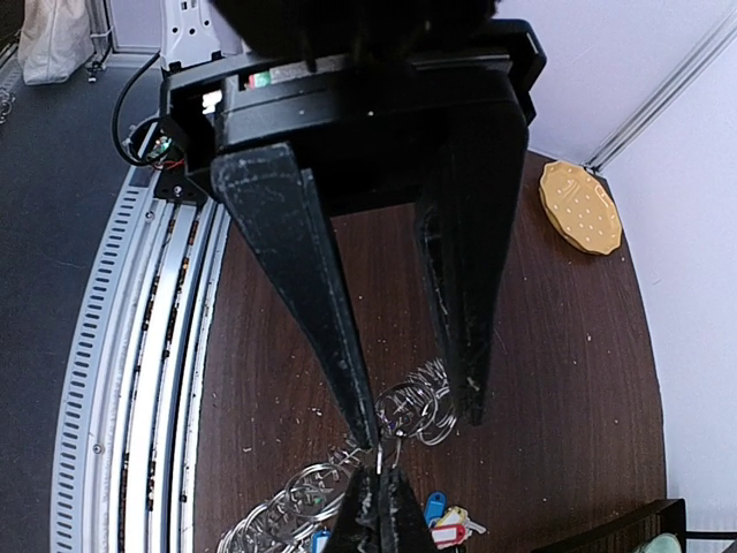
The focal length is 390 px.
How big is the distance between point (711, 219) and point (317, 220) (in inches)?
27.85

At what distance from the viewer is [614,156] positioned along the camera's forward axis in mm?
716

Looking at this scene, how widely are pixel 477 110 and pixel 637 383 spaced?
2.118 ft

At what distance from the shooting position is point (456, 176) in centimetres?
8.0

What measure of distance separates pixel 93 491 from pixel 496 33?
0.463 metres

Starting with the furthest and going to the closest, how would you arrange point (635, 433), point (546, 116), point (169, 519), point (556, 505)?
1. point (546, 116)
2. point (635, 433)
3. point (556, 505)
4. point (169, 519)

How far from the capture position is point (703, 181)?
49.8 centimetres

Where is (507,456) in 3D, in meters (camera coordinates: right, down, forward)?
(0.162, 0.222, 0.420)

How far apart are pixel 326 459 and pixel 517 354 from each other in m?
0.277

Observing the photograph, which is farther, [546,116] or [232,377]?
[546,116]

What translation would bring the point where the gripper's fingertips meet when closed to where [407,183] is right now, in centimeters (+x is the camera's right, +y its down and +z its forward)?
(0.9, -8.2, 2.5)

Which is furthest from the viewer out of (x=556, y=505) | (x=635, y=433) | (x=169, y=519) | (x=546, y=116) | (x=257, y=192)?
(x=546, y=116)

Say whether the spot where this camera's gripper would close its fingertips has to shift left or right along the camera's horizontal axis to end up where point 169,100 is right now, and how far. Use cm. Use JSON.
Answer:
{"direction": "left", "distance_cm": 5.1}

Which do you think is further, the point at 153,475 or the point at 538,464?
the point at 538,464

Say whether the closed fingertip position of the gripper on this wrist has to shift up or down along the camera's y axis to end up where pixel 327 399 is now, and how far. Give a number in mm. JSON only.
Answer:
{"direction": "down", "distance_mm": 78}

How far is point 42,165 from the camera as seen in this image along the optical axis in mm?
394

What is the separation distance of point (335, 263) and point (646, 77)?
2.597 feet

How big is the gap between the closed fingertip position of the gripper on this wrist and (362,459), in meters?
0.319

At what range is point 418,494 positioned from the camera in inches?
14.84

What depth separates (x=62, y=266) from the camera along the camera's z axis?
0.359 meters

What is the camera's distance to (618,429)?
48.0 centimetres

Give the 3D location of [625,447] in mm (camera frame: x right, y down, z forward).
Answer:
(385, 266, 471)

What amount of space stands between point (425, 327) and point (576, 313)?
26.1cm

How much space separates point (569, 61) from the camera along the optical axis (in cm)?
55.3

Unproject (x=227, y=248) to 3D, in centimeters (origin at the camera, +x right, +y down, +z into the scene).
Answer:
(-17.0, -2.9, 43.4)

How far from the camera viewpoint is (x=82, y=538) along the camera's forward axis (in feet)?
0.832

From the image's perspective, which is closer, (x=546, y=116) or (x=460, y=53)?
(x=460, y=53)
